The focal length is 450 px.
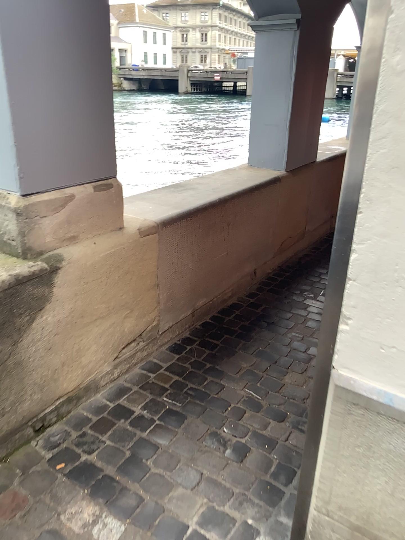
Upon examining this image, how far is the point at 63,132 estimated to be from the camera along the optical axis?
1626 mm

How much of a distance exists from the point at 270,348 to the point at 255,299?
570 mm

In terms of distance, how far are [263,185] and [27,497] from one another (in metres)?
2.11

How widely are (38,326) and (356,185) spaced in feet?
4.05

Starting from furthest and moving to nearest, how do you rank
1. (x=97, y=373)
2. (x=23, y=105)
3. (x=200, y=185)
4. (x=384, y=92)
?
(x=200, y=185) > (x=97, y=373) > (x=23, y=105) > (x=384, y=92)

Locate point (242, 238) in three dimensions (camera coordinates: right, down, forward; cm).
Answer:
(26, -16, 280)

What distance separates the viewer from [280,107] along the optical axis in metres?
3.06

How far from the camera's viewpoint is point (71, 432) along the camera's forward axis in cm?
175

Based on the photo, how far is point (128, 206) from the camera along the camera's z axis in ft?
7.34

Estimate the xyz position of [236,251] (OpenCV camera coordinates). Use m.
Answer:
(0.21, -0.08, 2.77)

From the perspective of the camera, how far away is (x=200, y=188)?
266 cm

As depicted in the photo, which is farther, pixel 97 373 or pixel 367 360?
pixel 97 373

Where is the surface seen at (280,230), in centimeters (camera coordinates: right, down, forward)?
(58, -25, 328)

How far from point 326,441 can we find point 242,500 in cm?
64

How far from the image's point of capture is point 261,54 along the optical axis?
2.95 metres

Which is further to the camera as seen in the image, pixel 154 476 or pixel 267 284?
pixel 267 284

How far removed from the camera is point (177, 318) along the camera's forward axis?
7.94 feet

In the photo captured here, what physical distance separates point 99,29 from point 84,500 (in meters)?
1.63

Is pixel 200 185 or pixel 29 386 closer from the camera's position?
pixel 29 386

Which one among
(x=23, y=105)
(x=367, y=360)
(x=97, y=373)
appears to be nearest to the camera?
(x=367, y=360)

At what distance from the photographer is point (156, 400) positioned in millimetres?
1939

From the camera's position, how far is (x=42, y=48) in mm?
1476

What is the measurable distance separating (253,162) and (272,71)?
24.2 inches
